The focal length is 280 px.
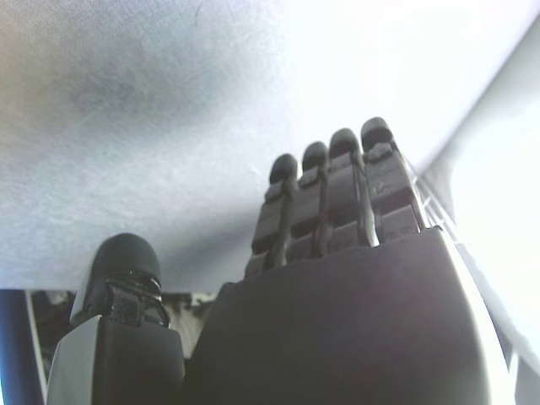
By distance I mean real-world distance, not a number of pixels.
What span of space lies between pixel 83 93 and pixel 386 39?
229mm

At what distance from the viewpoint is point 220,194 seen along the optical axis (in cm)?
31.3

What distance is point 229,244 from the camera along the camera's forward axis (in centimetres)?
44.9

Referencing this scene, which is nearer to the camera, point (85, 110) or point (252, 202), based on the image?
point (85, 110)

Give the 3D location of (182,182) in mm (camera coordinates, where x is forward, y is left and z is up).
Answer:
(265, 101, 31)

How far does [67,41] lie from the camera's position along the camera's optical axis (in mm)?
135

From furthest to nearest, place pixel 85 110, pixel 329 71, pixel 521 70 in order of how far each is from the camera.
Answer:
pixel 521 70, pixel 329 71, pixel 85 110

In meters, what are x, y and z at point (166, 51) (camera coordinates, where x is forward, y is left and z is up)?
(0.161, 0.071, 0.096)

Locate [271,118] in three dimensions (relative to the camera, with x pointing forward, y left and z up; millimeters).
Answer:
(249, 16, 87)

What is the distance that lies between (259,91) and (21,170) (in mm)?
172

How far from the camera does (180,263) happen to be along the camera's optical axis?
1.401ft

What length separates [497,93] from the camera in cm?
40.8

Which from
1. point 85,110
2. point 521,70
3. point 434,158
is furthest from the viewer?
point 434,158

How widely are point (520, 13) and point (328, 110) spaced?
0.799 ft

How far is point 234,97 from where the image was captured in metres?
0.21

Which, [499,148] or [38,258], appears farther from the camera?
[499,148]

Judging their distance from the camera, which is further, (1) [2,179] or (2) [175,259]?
(2) [175,259]

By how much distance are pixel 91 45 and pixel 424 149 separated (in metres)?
0.49

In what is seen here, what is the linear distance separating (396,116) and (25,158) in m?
0.37

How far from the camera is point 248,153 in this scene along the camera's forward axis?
0.28 meters

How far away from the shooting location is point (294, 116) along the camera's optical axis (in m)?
0.26

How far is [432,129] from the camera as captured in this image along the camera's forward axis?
1.439ft

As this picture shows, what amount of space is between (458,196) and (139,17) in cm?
61.3
